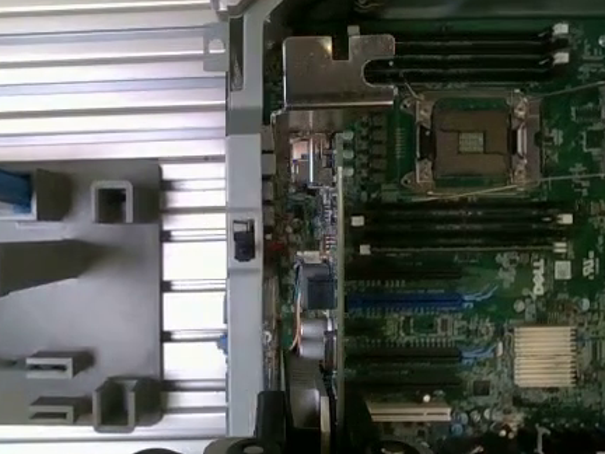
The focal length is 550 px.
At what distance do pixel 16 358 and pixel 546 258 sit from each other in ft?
1.345

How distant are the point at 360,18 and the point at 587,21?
16.6cm

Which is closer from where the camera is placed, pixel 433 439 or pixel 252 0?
pixel 252 0

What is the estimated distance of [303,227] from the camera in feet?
1.341

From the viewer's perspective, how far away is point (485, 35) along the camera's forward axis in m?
0.413

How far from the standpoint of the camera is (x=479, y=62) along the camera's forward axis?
1.354 feet

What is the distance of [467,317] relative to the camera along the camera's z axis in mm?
413

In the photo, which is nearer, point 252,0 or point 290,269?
point 252,0

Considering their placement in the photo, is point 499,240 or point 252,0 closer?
point 252,0

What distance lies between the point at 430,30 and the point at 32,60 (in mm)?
308

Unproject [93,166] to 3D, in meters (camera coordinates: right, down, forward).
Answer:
(-0.164, -0.048, 0.424)

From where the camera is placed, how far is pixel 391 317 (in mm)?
411

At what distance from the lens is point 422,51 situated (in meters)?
0.412

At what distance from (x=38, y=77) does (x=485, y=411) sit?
0.429 m

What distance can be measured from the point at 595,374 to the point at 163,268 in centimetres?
33.5

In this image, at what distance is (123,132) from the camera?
428 millimetres

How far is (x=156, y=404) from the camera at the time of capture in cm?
41.8

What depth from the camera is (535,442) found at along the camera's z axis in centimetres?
41.0

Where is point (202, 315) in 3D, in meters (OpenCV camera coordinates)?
(-0.079, 0.070, 0.427)

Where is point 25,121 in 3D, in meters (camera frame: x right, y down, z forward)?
(-0.220, -0.084, 0.426)

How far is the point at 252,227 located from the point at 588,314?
0.289m
